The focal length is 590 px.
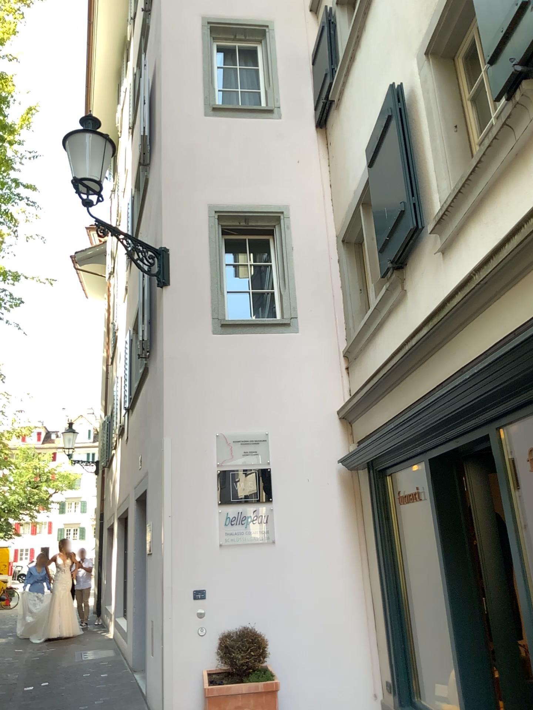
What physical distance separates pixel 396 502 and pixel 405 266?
1865 mm

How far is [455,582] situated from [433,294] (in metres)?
1.86

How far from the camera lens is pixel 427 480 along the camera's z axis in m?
4.10

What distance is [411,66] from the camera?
4.02m

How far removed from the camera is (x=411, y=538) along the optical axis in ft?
15.1

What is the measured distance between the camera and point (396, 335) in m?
4.23

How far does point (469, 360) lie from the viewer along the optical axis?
2.91 m

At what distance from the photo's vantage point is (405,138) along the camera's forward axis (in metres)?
4.02

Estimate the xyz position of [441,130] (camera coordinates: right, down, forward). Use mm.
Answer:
(1084, -1390, 3691)

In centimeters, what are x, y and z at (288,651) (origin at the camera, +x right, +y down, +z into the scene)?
(17, 234, 463)

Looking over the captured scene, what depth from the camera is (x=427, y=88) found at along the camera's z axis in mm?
3848

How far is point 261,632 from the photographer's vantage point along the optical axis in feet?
15.2

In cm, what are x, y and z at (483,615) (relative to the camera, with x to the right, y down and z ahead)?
(137, 167, 376)

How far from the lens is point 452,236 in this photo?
3340 mm

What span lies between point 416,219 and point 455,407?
133 cm
